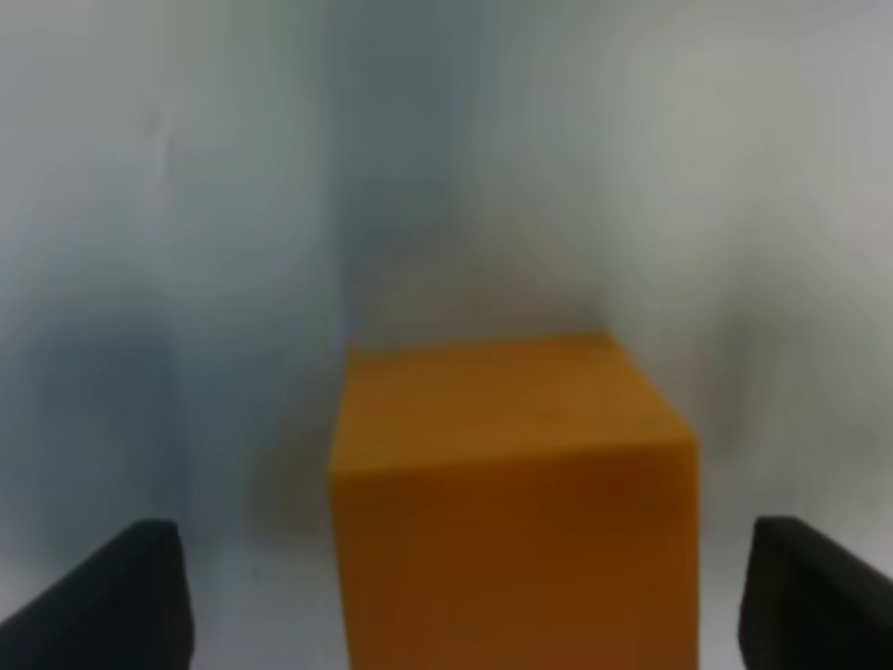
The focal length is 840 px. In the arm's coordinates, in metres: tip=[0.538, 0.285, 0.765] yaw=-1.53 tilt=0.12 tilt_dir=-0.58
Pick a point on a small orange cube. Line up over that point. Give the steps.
Small orange cube: pixel (511, 489)
Going straight down, the gripper lands at: (477, 546)
Offset right in the picture: about 0.002 m
Offset up in the picture: about 0.022 m
Picture right, in the arm's axes = (cos(yaw), sin(yaw)) = (cos(-1.53), sin(-1.53)) = (0.041, -0.999)
Picture up, in the arm's axes = (-sin(yaw), cos(yaw)) = (0.999, 0.041)
Move = offset right * picture right + offset up * picture up = 0.002 * (0.041, -0.999) + 0.022 * (0.999, 0.041) = (0.022, -0.001) m
New position = tip + move = (0.538, 0.285) + (0.022, -0.001) = (0.560, 0.284) m
Distance to move = sqrt(0.022^2 + (-0.001)^2) = 0.022 m
Lined up before moving (within 0.02 m)? 0.022 >= 0.02, so no
